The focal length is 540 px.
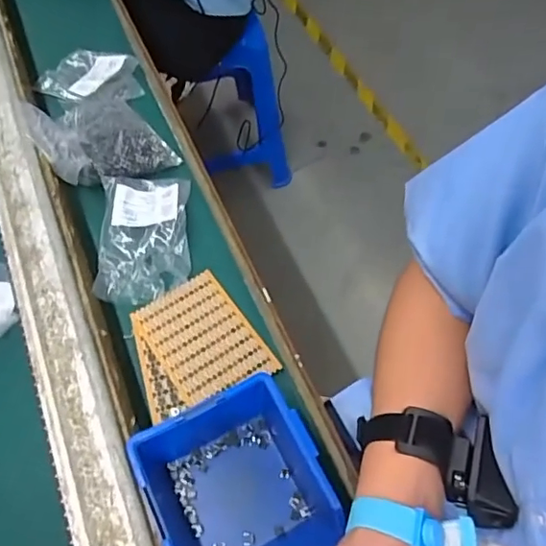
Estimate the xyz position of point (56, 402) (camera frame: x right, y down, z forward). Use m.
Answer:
(-0.167, 0.100, 0.415)

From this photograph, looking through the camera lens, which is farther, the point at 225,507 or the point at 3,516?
the point at 3,516

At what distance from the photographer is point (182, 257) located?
1.792 ft

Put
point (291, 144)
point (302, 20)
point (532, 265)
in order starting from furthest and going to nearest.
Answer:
point (302, 20), point (291, 144), point (532, 265)

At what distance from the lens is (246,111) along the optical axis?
1.569 meters

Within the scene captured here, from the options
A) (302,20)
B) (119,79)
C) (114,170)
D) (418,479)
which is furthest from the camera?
(302,20)

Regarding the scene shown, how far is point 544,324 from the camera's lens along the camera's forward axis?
10.15 inches

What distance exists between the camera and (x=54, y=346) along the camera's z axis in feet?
1.426

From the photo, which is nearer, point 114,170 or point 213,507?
point 213,507

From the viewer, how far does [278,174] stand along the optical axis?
1.364 metres

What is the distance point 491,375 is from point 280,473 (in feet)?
0.648

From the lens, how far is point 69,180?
545 mm

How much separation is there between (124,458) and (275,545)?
0.136 meters

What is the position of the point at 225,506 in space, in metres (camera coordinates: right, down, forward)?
(-0.038, 0.187, 0.435)

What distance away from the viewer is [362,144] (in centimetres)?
150.6

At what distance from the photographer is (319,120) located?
149.7 centimetres

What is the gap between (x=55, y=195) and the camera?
51.9cm

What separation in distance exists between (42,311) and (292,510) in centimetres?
26.1

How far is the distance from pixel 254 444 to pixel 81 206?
0.309 m

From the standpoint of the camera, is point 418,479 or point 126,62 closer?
point 418,479

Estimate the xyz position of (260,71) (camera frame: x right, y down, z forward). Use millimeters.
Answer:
(-27, -432, 1155)

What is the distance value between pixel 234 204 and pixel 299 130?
0.336 meters

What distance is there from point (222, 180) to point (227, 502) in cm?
99.4
